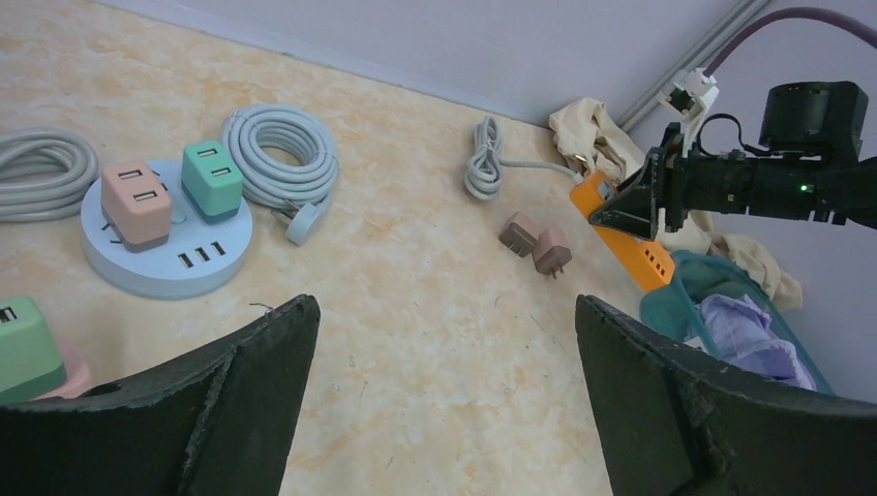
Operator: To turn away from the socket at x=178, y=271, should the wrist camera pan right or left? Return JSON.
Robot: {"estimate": "right"}
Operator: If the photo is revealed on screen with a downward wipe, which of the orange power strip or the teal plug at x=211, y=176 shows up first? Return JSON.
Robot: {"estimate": "the teal plug"}
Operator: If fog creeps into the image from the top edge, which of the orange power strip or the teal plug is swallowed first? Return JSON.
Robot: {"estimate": "the teal plug"}
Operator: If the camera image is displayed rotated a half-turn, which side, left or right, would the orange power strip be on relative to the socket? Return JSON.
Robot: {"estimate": "left"}
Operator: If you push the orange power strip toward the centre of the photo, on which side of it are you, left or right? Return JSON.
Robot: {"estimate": "right"}
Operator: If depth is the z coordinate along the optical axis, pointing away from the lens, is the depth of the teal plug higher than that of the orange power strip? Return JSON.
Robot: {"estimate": "no"}
